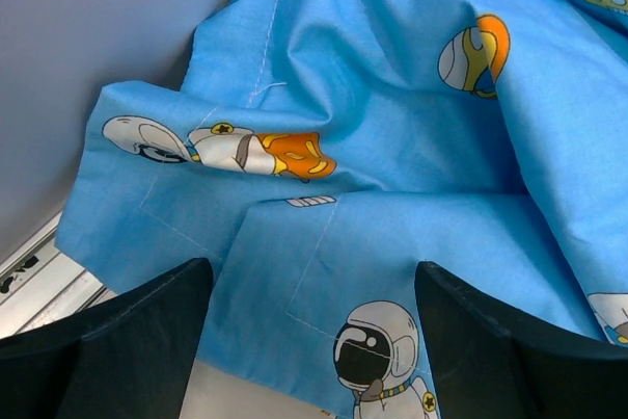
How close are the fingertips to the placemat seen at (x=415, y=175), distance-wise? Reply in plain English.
Distance is 5.6 centimetres.
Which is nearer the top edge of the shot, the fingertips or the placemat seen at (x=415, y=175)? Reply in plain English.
The placemat seen at (x=415, y=175) is nearer the top of the shot than the fingertips.
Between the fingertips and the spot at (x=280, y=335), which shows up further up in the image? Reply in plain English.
The fingertips are further up in the image.
